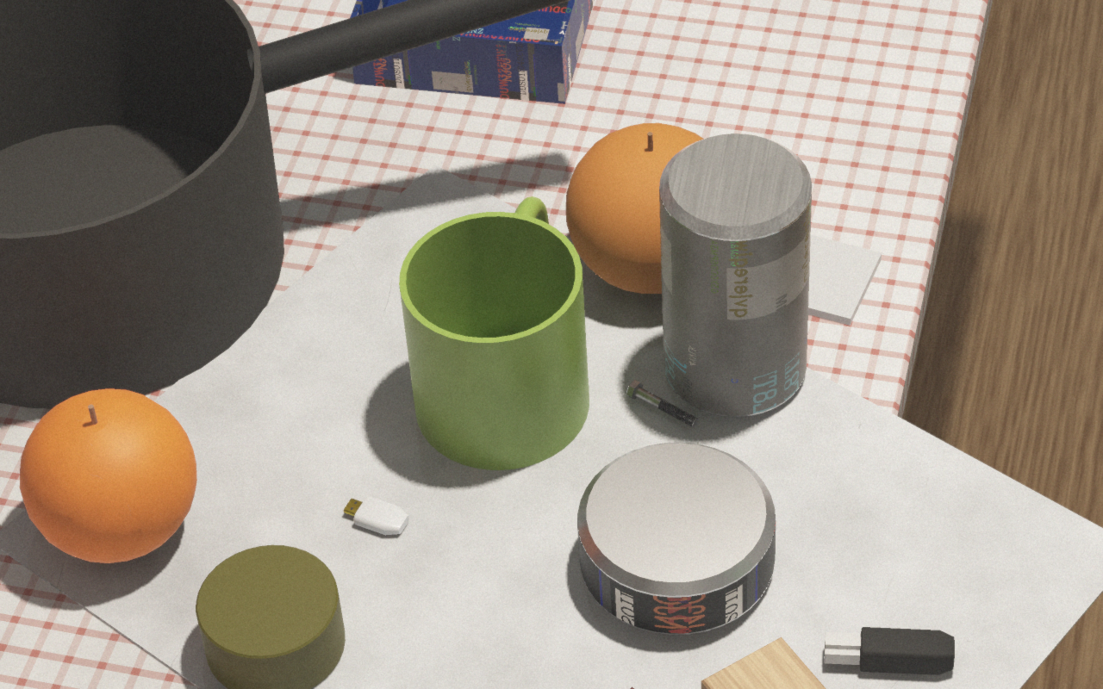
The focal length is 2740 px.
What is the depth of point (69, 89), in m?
1.386
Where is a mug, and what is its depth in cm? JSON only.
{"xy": [505, 376], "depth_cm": 119.4}
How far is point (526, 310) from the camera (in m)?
1.272
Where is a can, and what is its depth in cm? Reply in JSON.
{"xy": [676, 538], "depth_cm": 116.2}
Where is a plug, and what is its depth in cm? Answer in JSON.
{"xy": [893, 650], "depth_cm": 114.3}
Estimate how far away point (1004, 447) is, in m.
2.241
